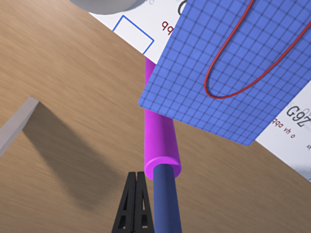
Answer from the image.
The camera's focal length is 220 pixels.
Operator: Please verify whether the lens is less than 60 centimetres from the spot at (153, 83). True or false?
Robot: True.
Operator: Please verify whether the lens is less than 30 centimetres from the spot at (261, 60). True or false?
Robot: False.
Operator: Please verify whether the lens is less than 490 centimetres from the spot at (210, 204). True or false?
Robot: True.
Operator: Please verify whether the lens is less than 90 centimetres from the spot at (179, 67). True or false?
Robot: True.
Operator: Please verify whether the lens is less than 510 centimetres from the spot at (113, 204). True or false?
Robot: True.
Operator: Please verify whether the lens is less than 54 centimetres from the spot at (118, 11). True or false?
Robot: True.
